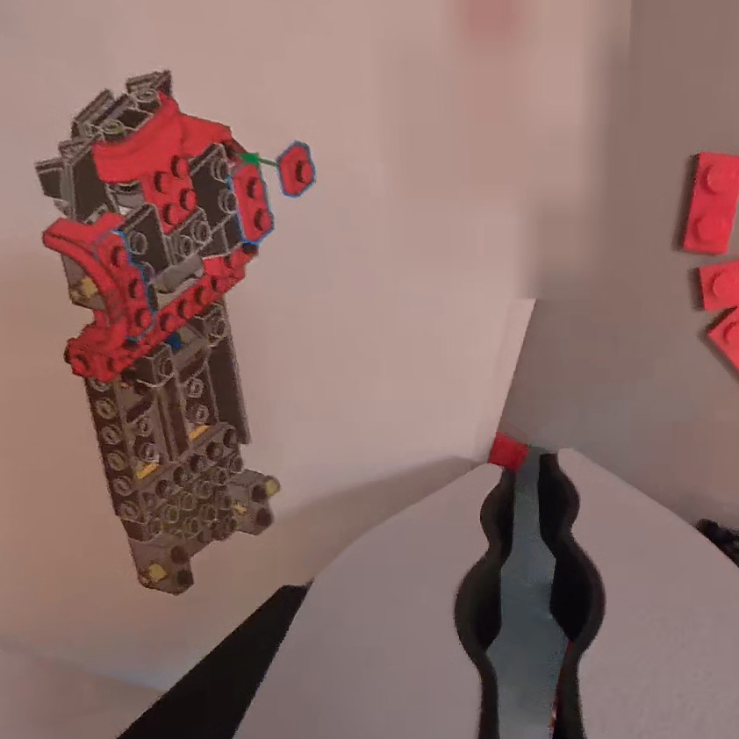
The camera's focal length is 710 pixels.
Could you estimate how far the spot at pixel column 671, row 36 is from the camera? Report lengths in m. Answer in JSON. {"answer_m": 0.124}
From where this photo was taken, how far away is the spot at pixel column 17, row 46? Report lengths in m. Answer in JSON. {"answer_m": 0.155}
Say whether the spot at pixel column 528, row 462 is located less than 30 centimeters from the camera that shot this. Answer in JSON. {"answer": true}
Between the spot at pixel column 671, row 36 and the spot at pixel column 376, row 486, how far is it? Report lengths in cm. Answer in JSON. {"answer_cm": 9.6}
